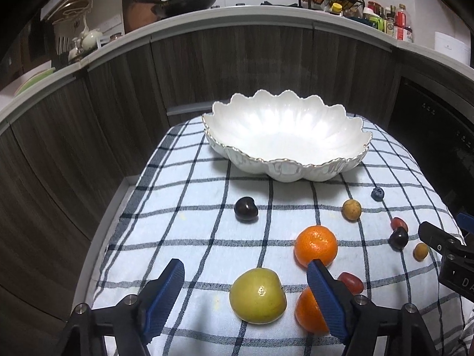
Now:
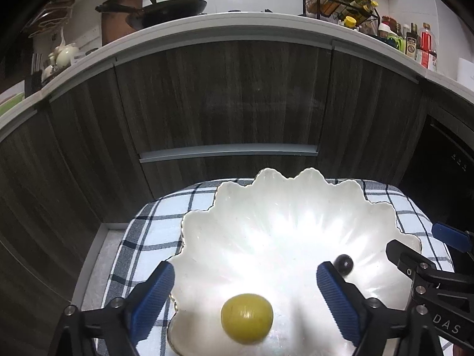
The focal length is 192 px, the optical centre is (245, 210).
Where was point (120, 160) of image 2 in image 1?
[150, 114]
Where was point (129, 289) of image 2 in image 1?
[170, 153]
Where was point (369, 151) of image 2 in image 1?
[352, 107]
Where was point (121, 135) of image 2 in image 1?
[153, 94]
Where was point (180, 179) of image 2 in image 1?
hidden
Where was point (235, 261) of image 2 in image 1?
[241, 134]
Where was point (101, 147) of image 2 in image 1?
[133, 105]
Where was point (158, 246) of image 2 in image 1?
[192, 135]
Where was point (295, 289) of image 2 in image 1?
[278, 145]
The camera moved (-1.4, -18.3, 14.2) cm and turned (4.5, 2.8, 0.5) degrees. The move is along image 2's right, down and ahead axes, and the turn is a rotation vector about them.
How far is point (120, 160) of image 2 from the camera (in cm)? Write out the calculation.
Same point in image 1: (150, 114)
Lens distortion: too large to triangulate
Depth: about 55.0 cm
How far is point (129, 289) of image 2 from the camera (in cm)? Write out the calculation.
Same point in image 1: (170, 153)
Lens distortion: too large to triangulate
Depth: about 19.5 cm
